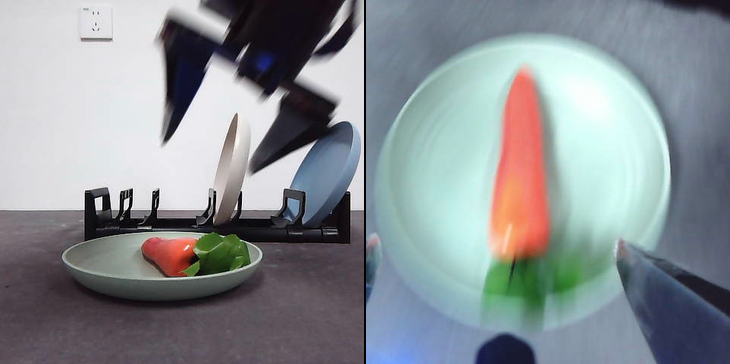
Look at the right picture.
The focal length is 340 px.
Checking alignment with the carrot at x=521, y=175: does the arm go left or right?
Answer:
Right.
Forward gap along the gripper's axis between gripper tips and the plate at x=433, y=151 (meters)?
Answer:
~0.155 m.
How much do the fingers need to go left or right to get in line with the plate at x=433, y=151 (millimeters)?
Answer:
55 mm to the left.
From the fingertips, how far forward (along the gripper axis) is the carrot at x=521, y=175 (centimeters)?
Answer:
~9.9 cm.
